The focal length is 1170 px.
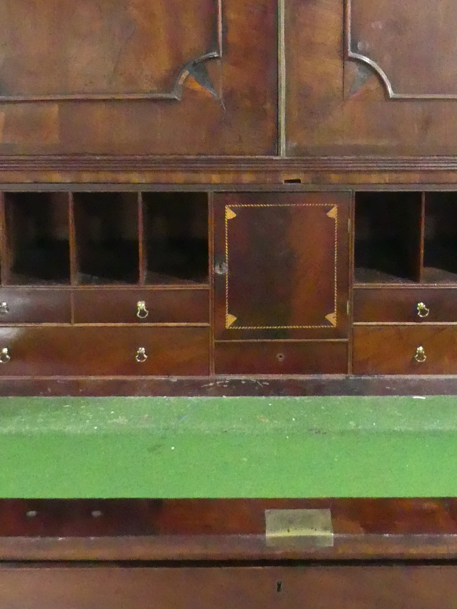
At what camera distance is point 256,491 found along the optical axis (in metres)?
2.13

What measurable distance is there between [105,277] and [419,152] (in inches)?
28.6

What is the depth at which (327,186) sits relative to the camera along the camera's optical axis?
7.68 feet

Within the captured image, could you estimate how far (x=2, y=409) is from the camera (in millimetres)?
2412

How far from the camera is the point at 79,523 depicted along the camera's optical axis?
6.80 ft

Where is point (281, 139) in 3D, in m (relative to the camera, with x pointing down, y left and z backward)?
(-0.33, -0.11, -2.29)

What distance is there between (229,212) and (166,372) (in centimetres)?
38

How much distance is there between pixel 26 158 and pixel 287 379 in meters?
0.71

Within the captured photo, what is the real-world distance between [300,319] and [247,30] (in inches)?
24.2

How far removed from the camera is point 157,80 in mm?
2266

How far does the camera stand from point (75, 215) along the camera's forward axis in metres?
2.50

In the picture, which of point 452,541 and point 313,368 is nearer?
point 452,541

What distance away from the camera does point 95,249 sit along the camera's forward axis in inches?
104

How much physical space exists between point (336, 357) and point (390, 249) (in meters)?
0.31

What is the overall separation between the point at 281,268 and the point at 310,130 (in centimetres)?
30

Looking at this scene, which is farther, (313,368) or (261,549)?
(313,368)

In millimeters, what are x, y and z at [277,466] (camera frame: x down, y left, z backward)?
(291, -90, -2195)

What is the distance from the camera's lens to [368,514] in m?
2.06

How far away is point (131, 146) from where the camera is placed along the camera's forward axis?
2.30 metres

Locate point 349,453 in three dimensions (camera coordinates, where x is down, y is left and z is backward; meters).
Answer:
(0.27, -0.23, -2.23)
